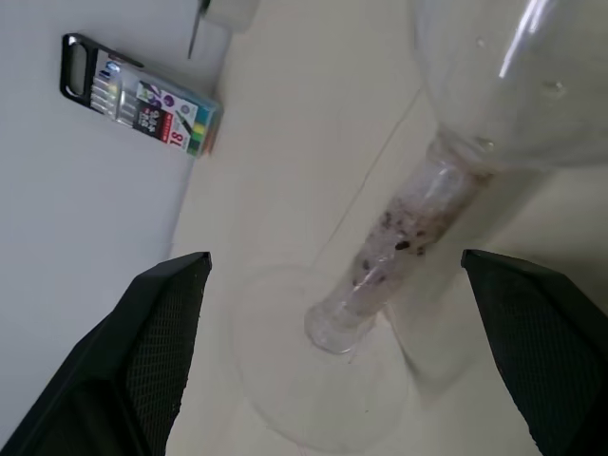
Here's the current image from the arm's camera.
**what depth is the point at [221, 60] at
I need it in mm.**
513 millimeters

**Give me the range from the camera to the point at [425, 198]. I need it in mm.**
103 millimeters

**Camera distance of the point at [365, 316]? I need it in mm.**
133 millimeters

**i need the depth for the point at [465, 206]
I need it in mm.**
104 millimeters

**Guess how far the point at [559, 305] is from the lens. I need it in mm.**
66 millimeters

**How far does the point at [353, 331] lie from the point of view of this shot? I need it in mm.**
146 millimeters

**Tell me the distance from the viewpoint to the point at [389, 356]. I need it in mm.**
150 millimeters

